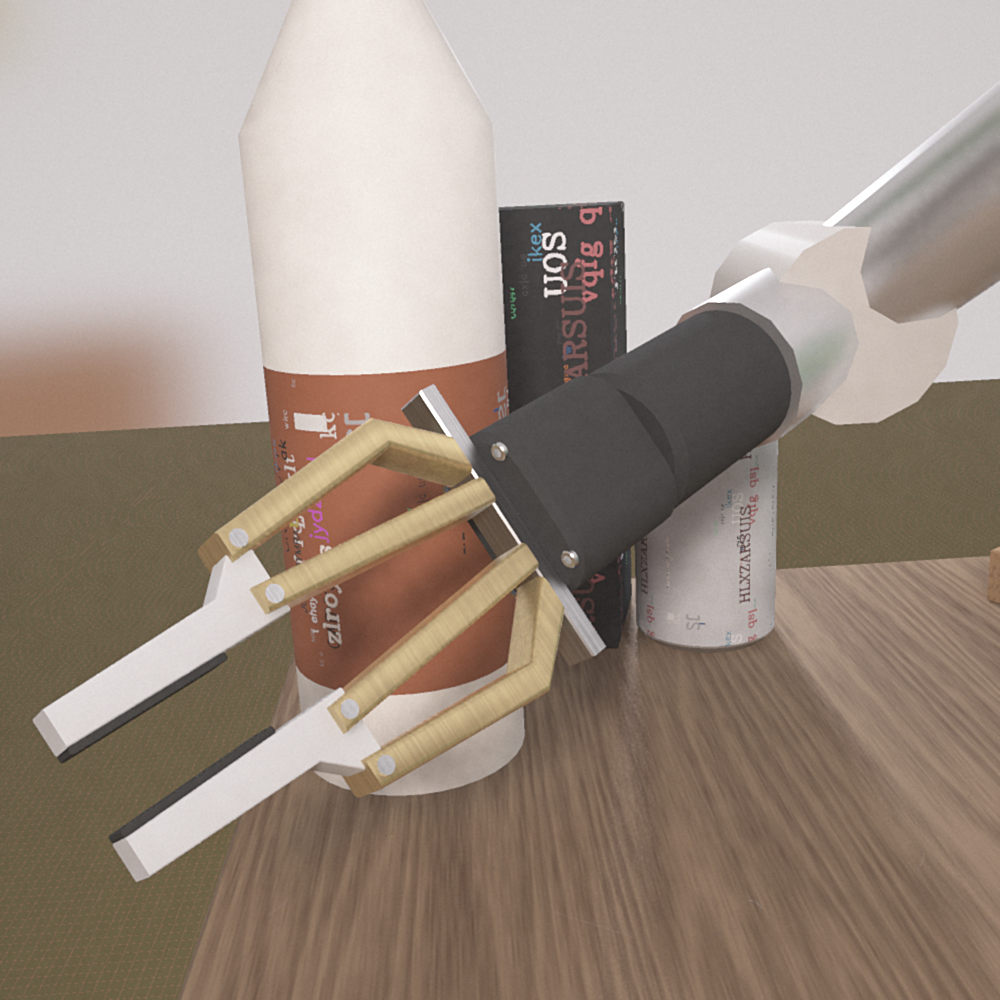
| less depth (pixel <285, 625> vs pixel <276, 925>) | pixel <276, 925> |
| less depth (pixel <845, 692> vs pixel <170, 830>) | pixel <170, 830> |
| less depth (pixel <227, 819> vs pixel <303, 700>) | pixel <227, 819> |
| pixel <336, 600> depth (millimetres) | 390 |
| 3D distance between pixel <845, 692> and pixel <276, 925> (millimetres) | 254 |
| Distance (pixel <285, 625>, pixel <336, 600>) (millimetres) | 2232 |
